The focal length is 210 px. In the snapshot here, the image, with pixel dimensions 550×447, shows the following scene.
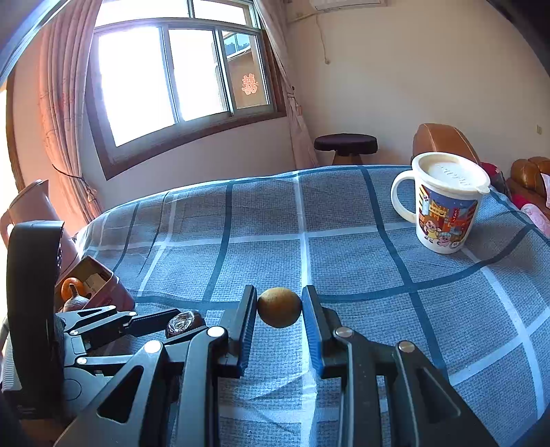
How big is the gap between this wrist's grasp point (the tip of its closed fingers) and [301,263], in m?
0.104

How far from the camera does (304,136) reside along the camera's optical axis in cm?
209.1

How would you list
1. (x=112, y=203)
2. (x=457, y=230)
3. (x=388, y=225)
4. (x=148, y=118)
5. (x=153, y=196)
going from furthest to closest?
(x=148, y=118), (x=112, y=203), (x=153, y=196), (x=388, y=225), (x=457, y=230)

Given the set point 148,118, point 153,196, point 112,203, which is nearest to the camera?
point 153,196

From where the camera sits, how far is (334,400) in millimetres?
104

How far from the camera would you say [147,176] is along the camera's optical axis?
105.7 centimetres

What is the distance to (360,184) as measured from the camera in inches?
10.86

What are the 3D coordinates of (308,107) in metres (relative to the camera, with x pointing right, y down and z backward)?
(0.359, -1.480, -2.064)

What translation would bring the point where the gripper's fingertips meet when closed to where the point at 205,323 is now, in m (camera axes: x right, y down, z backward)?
(-0.062, 0.037, -0.032)

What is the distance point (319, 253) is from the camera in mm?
237

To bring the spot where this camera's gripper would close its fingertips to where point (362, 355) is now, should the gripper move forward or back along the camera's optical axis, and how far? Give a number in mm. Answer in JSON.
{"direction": "back", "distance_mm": 67}

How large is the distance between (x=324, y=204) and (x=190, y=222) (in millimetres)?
201

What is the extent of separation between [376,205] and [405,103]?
6.859ft

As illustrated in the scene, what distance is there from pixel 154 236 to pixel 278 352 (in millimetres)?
281

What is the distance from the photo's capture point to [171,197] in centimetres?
33.5

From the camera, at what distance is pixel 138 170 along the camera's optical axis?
995 mm

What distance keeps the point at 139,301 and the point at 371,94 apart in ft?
7.775

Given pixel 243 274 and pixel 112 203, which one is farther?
pixel 112 203

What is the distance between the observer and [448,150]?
28.72 inches

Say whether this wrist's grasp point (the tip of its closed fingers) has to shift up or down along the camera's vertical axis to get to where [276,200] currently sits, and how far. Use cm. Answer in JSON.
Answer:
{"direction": "up", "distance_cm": 8.7}

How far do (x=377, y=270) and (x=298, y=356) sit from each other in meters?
0.120

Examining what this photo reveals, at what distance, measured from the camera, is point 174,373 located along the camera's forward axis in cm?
6.2

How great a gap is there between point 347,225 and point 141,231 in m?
0.338

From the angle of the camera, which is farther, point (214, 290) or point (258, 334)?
point (214, 290)

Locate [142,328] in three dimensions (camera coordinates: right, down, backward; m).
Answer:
(-0.115, 0.078, -0.141)

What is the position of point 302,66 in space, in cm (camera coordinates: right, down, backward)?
(28.4, -191.2, -179.3)

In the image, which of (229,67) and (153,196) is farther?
(229,67)
